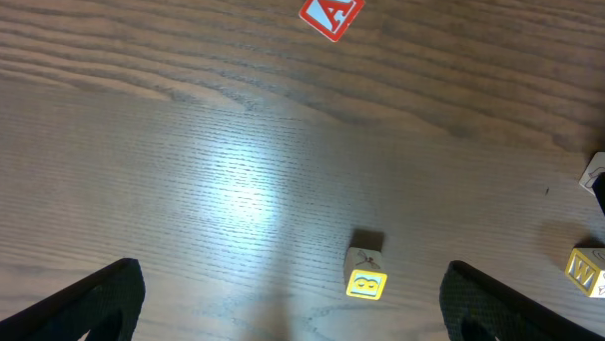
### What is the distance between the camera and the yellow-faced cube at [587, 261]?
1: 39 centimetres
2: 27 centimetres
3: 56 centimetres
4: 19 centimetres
2: 27 centimetres

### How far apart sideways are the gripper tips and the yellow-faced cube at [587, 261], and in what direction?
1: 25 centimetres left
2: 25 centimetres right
2: 25 centimetres right

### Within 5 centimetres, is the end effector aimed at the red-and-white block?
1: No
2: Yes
1: No

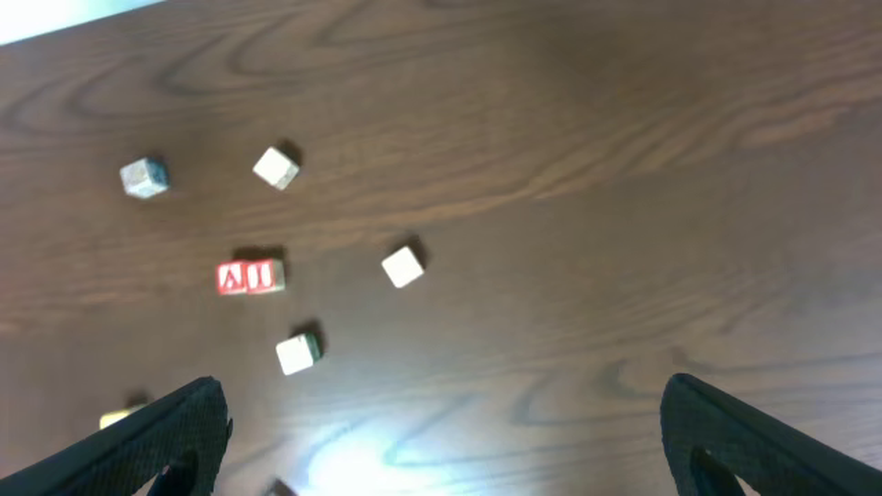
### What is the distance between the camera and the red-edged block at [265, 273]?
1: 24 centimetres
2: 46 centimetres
2: 46 centimetres

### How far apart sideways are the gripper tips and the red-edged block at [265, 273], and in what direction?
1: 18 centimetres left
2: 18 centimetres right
1: 18 centimetres left

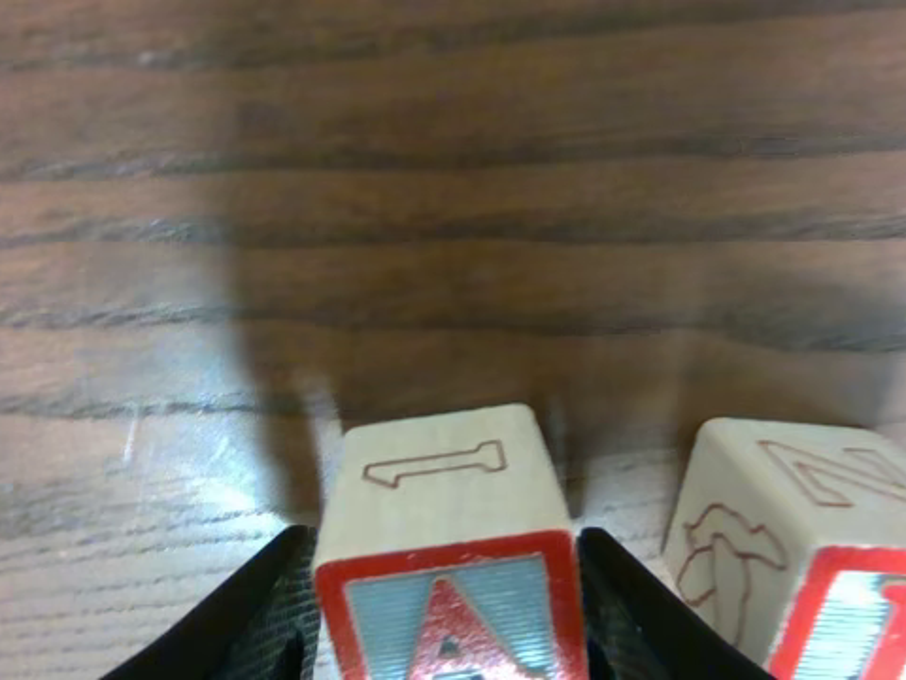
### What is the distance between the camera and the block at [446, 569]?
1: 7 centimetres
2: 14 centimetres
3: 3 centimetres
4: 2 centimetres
1: 7 centimetres

